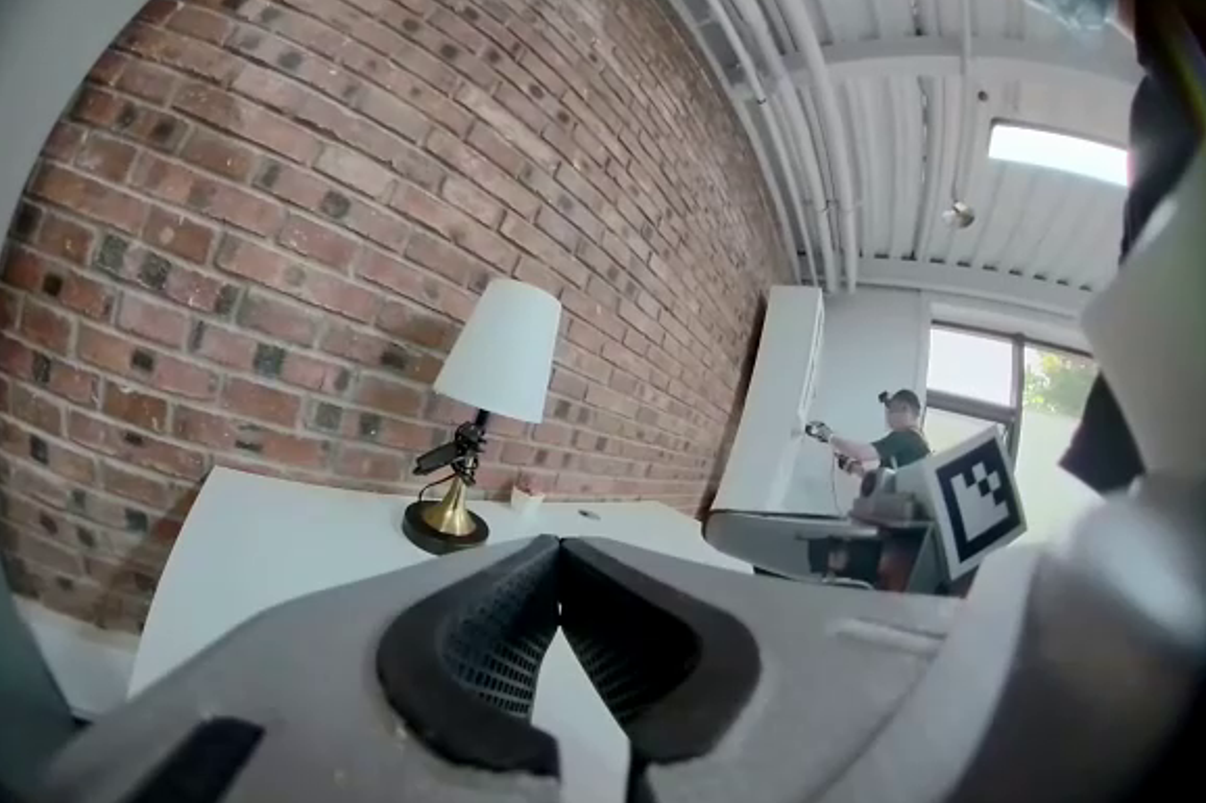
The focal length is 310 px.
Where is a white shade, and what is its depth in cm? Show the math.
Position in the image: (497, 370)
Endpoints: (486, 409), (520, 282)
Span in pixels = sqrt((520 - 486)^2 + (409 - 282)^2) = 131 px
True span: about 17.1 cm
Distance = focal length * true span / span in pixels = 310 * 17.1 / 131 = 40.5 cm
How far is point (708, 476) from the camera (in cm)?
147.7
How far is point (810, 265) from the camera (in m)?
2.044
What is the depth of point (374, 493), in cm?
46.7
